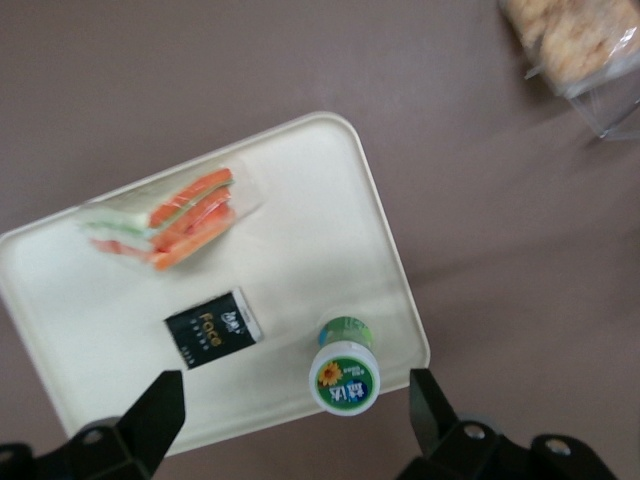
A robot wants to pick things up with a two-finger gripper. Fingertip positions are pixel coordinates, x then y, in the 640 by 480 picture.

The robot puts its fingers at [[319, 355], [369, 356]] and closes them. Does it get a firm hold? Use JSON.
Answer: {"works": false, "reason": "too_narrow"}

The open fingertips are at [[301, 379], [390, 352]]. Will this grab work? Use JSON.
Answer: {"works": true}

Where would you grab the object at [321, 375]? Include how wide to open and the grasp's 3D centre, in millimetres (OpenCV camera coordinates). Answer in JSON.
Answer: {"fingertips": [[299, 364], [391, 367]], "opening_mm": 71, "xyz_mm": [16, 97, 296]}

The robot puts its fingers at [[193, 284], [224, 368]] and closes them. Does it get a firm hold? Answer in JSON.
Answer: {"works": true}

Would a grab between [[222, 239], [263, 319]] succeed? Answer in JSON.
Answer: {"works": false, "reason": "finger_hits_object"}

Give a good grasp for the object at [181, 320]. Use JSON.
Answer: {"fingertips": [[200, 289], [233, 358]]}

